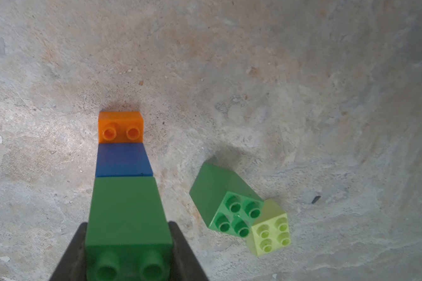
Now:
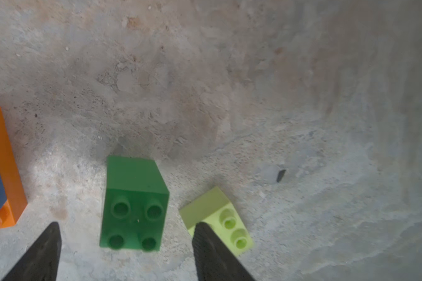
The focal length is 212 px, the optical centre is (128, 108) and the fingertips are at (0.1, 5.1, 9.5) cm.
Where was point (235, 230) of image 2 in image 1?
[283, 232]
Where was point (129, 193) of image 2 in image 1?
[241, 198]
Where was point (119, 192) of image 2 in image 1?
[234, 196]
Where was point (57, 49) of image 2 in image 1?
[194, 78]
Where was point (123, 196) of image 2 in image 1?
[237, 199]
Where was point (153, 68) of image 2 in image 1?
[256, 107]
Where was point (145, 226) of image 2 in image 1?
[246, 221]
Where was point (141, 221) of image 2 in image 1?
[244, 218]
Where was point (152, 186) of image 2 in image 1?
[252, 195]
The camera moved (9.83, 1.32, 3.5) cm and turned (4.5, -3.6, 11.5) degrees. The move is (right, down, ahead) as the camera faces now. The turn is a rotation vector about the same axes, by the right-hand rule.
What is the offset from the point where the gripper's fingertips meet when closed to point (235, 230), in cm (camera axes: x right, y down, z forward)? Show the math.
Same point in image 1: (283, 232)
Lens distortion: small
Without the rotation = (283, 232) rotated by (-4.5, 3.6, -11.5) degrees = (339, 224)
Shift in x = 339 - 235 = 104 px
Pixels from centre = 339 - 128 = 211 px
Depth = (focal length * move right - pixels from centre * move ahead) / shift = (212 * 9.83 - 211 * 3.5) / 104 = (2083.96 - 738.5) / 104 = 1345.46 / 104 = 12.9 cm
Right of the camera ≈ 6.5 cm
Down from the camera ≈ 6.9 cm
Offset = (right, down, depth) - fingertips = (6.5, 6.9, 12.9) - (0.1, 5.1, 9.5) = (6.4, 1.8, 3.4) cm
Would closing now pinch that exact spot? no
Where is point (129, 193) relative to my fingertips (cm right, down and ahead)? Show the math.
Same point in image 1: (241, 198)
Lens distortion: small
Without the rotation = (241, 198) rotated by (-4.5, 3.6, -11.5) degrees = (282, 194)
Shift in x = 282 - 129 = 153 px
Pixels from centre = 282 - 128 = 154 px
Depth = (focal length * move right - pixels from centre * move ahead) / shift = (212 * 9.83 - 154 * 3.5) / 153 = (2083.96 - 539) / 153 = 1544.96 / 153 = 10.1 cm
Right of the camera ≈ 0.0 cm
Down from the camera ≈ 3.8 cm
Offset = (right, down, depth) - fingertips = (0.0, 3.8, 10.1) - (0.1, 5.1, 9.5) = (-0.1, -1.3, 0.6) cm
Would closing now pinch that exact spot? maybe
